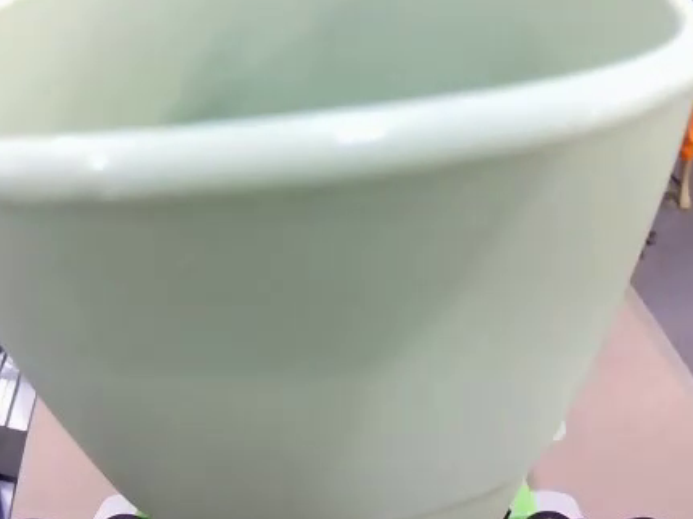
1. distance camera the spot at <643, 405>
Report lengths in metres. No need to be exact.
0.48
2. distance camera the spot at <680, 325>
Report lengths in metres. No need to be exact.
1.84
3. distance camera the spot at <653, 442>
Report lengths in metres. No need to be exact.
0.45
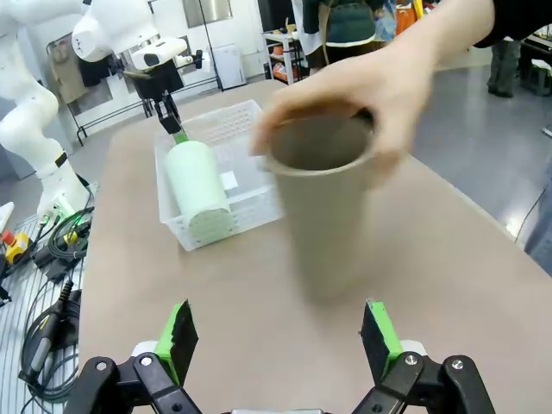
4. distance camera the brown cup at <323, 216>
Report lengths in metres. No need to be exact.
0.23
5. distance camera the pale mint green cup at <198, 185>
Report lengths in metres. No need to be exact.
0.43
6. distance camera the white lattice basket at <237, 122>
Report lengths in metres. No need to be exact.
0.62
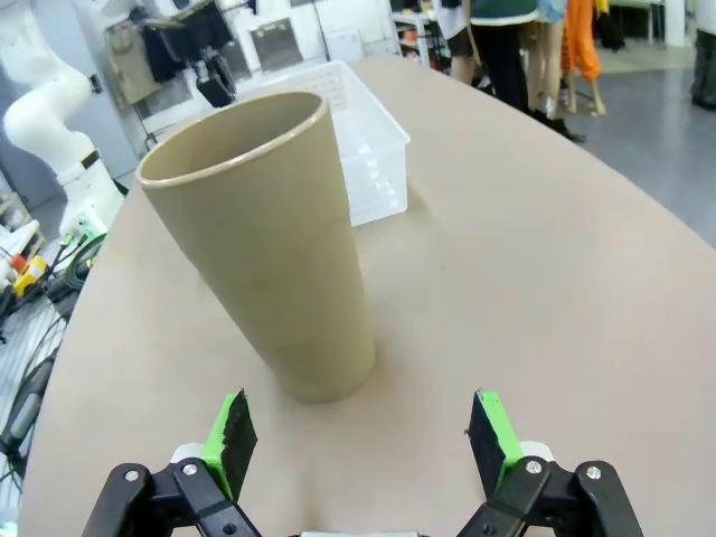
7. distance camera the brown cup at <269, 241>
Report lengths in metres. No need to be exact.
0.15
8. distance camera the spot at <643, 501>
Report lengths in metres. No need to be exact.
0.14
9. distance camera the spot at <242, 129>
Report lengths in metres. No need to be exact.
0.19
